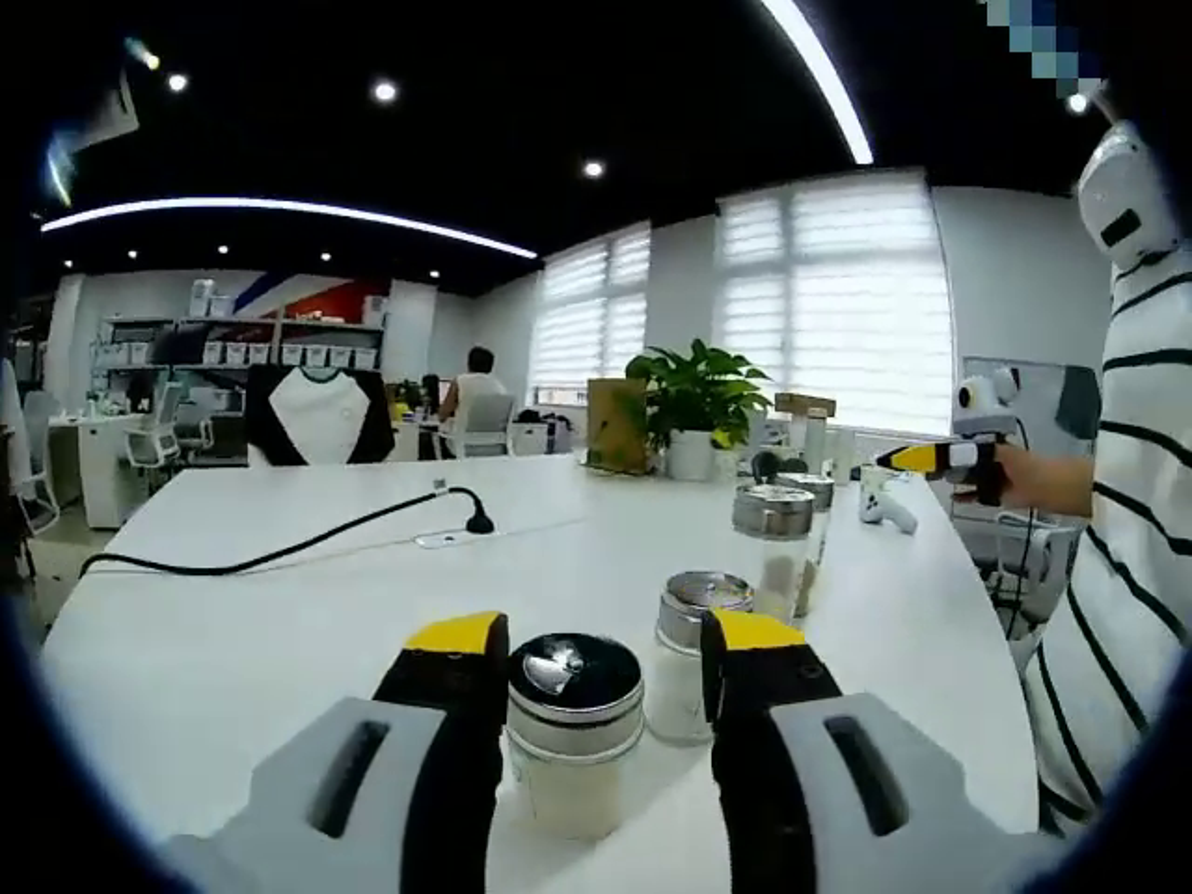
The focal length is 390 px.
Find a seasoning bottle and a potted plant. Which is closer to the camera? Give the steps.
Seasoning bottle: at (677, 717), depth ≈ 15.5 cm
Potted plant: at (701, 395), depth ≈ 93.8 cm
Depths: 15.5 < 93.8
Closer: seasoning bottle
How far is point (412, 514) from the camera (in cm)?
50.2
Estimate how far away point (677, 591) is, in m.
0.168
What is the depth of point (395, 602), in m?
0.270
